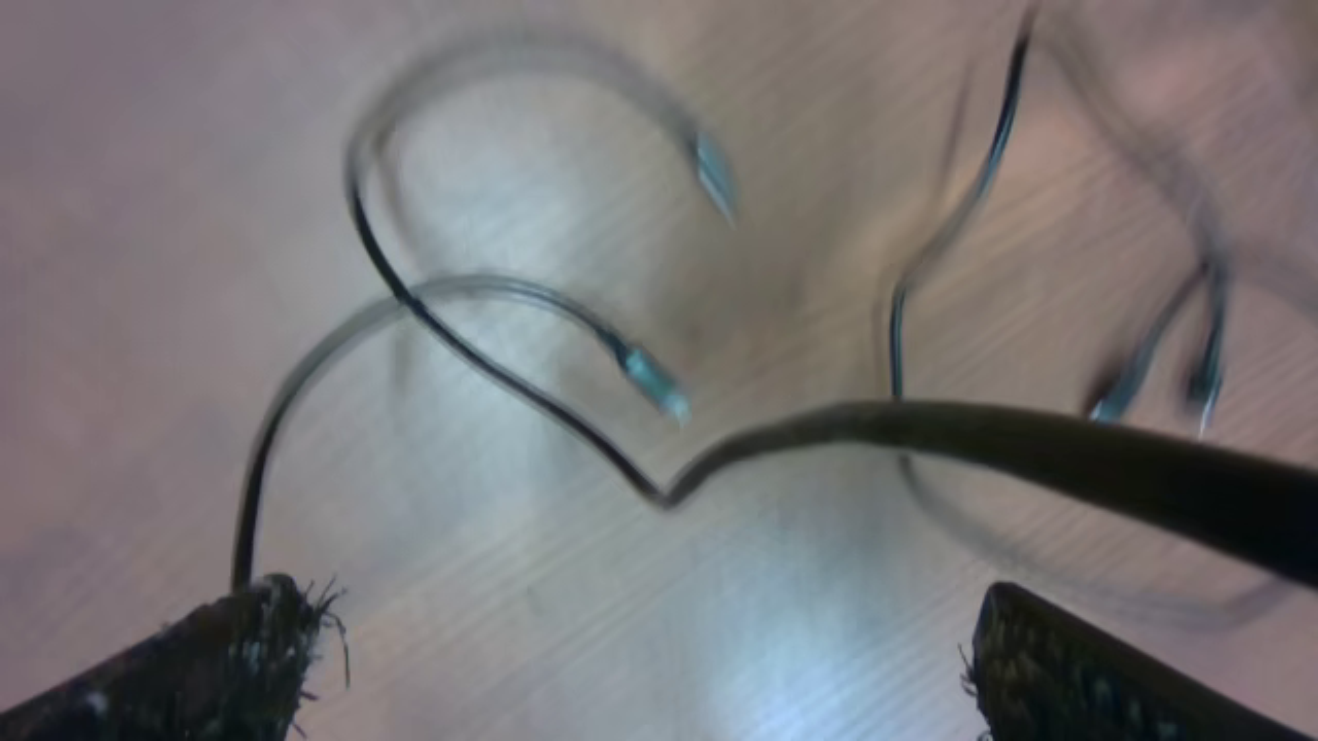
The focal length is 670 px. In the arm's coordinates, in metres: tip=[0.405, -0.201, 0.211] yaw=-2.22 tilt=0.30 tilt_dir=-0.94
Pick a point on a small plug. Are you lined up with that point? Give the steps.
Small plug: at (651, 379)
Going straight down, the gripper lands at: (614, 376)
Offset right in the image ≈ 0.018 m
Offset up in the image ≈ -0.002 m
Image right, in the arm's axes = (cos(yaw), sin(yaw)) = (cos(-2.22), sin(-2.22)) = (-0.605, -0.797)
Image up, in the arm's axes = (-sin(yaw), cos(yaw)) = (0.797, -0.605)
Move = offset right × image right + offset up × image up = 0.018 × (-0.605, -0.797) + (-0.002) × (0.797, -0.605) = (-0.012, -0.013) m
Target = tip + move = (0.405, -0.201) + (-0.012, -0.013) = (0.393, -0.214) m
Distance to move = √((-0.012)² + (-0.013)²) = 0.018 m
Lined up (within 0.02 m)? 0.018 < 0.02, so yes
